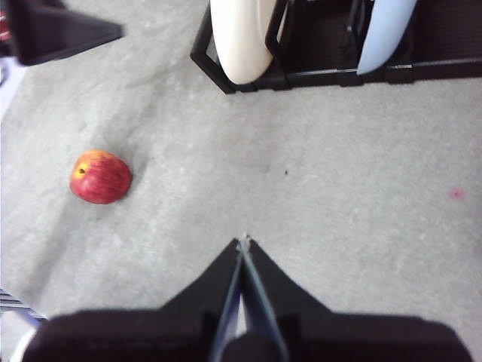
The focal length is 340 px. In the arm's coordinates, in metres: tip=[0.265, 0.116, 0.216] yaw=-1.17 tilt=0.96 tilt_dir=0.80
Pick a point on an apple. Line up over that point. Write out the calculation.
Apple: pixel (101, 177)
Where the gripper would land: (358, 309)
Gap right in the picture ≈ -0.294 m
Gap up in the picture ≈ 0.170 m
Picture right, in the arm's axes = (cos(yaw), sin(yaw)) = (cos(-1.17), sin(-1.17)) = (0.390, -0.921)
Picture up, in the arm's axes = (-sin(yaw), cos(yaw)) = (0.921, 0.390)
Move = gap right × picture right + gap up × picture up = -0.294 × (0.390, -0.921) + 0.170 × (0.921, 0.390) = (0.042, 0.337) m
Goal = tip + move = (0.265, 0.116) + (0.042, 0.337) = (0.307, 0.453) m
Length of the move = √(0.042² + 0.337²) = 0.340 m
Already lined up (within 0.02 m)? 0.340 ≥ 0.02, so no
